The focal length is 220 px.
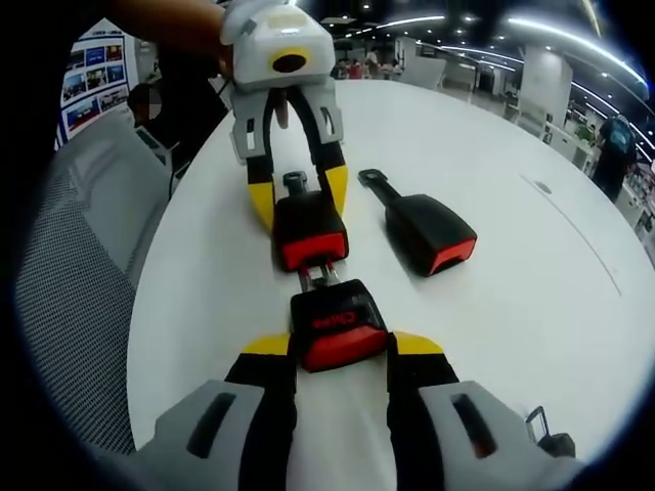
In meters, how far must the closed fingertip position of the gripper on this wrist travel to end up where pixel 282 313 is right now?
0.042

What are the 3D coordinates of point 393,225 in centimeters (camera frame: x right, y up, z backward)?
(5.0, 1.3, -17.5)

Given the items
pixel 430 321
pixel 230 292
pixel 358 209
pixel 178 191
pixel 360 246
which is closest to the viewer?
pixel 430 321

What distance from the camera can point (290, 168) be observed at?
0.901ft

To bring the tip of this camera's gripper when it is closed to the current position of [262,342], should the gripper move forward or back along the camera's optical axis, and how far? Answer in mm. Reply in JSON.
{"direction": "back", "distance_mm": 33}

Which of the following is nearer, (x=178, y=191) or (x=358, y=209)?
(x=358, y=209)

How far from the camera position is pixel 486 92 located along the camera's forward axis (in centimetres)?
303.0

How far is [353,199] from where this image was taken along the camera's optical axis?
0.217 meters

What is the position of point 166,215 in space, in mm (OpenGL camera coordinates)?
(-227, 36, -227)

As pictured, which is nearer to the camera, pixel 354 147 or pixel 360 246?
pixel 360 246

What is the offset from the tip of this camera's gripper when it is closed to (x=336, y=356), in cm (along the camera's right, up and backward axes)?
(-0.3, 0.2, 2.3)

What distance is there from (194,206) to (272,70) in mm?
195

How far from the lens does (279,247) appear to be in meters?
0.143

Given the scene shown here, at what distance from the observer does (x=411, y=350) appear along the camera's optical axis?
84 mm

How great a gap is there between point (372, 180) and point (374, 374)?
193 millimetres

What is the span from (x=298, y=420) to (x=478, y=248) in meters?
0.192

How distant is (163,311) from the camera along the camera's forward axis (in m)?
0.133

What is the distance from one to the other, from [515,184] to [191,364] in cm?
44.3

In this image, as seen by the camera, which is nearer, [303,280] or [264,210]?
[303,280]

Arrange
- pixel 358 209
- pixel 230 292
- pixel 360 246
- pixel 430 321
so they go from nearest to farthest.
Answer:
pixel 430 321 < pixel 230 292 < pixel 360 246 < pixel 358 209

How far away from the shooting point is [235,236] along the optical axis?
0.189 m

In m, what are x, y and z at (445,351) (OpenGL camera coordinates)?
(0.070, -0.068, -0.109)

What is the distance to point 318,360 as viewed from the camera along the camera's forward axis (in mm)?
101

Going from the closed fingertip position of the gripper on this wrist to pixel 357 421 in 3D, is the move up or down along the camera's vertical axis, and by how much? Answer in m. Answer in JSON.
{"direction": "down", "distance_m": 0.035}

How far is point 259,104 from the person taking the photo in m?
0.143

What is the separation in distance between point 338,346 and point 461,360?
80 mm

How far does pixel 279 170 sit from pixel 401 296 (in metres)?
0.222
